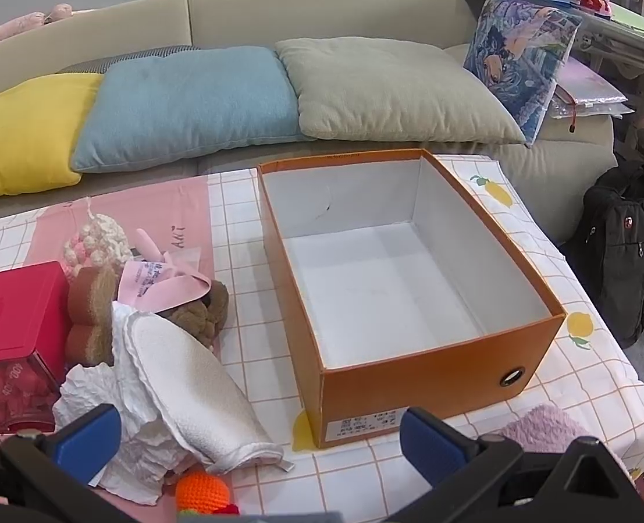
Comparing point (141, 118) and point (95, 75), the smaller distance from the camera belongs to point (141, 118).
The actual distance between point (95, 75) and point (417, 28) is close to 104.5 centimetres.
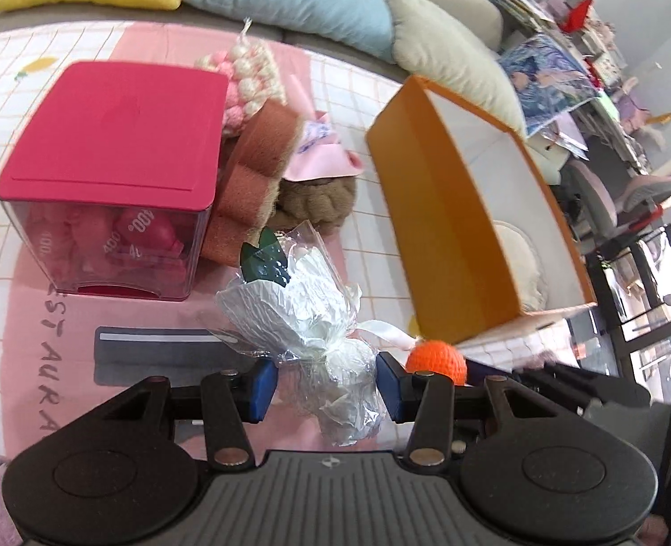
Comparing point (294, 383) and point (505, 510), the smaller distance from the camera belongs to point (505, 510).
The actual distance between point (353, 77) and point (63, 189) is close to 49.4 centimetres.
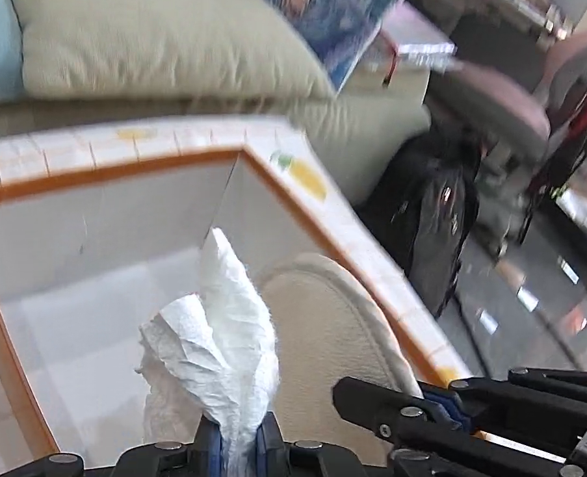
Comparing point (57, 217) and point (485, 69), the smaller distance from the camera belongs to point (57, 217).
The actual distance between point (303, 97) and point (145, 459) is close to 68.0 centimetres.
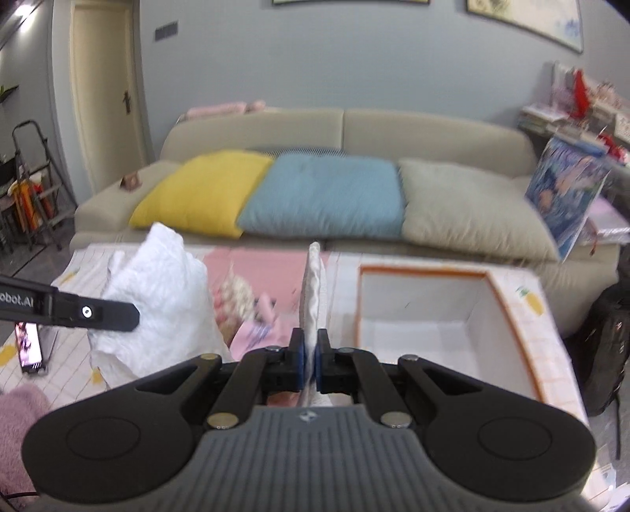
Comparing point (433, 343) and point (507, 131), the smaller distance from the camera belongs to point (433, 343).
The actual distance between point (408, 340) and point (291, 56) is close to 145.9 centimetres.
